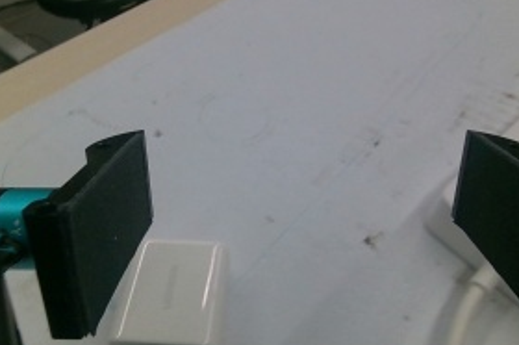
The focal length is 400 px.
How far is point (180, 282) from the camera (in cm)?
18.0
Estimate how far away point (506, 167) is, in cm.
8.5
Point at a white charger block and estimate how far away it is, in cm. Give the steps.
Pixel: (169, 303)
Edges: (121, 295), (223, 304)
Apparent size = √((223 − 121)² + (304 − 295)²) = 102 px
Physical size ≈ 4.5 cm
Depth = focal length × physical size / apparent size = 400 × 4.5 / 102 = 17.6 cm
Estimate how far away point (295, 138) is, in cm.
27.6
